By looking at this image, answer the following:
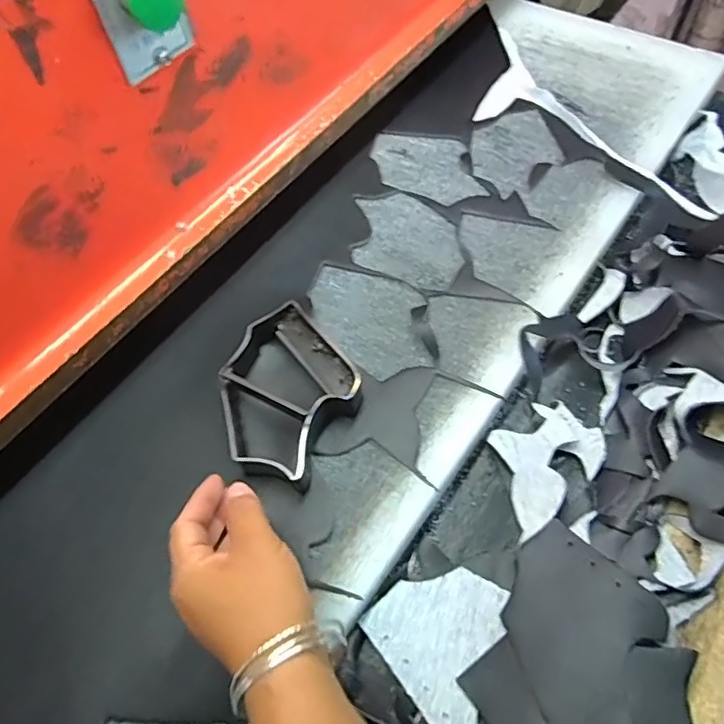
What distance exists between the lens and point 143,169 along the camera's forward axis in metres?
0.442

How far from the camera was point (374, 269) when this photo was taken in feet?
1.794

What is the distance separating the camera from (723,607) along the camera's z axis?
36.6cm

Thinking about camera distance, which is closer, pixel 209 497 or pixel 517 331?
pixel 209 497

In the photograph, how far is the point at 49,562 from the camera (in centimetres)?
42.8

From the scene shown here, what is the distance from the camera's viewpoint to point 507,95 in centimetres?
67.7

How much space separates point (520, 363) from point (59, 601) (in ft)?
1.274

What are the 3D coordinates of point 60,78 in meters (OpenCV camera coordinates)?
(-0.184, -0.173, 0.352)

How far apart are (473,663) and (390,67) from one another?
1.846 feet

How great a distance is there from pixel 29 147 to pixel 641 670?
1.635 feet

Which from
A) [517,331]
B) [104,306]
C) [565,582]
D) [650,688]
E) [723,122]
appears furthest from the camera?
[723,122]

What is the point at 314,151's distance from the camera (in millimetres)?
556

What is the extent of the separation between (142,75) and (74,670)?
399 mm

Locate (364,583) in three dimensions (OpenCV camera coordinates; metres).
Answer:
(0.002, 0.153, 0.401)

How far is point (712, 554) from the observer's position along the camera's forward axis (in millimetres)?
390

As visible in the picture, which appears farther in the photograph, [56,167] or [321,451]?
[321,451]

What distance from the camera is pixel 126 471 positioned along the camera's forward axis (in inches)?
18.27

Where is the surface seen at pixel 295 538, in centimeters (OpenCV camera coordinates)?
(-4.7, 12.6, 41.8)

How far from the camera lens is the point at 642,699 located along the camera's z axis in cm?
34.4

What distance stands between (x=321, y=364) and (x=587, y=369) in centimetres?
23.5

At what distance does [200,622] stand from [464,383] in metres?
0.266

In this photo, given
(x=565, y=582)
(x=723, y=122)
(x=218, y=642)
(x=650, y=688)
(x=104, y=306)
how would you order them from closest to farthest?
(x=218, y=642)
(x=650, y=688)
(x=565, y=582)
(x=104, y=306)
(x=723, y=122)

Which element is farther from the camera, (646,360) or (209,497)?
(646,360)
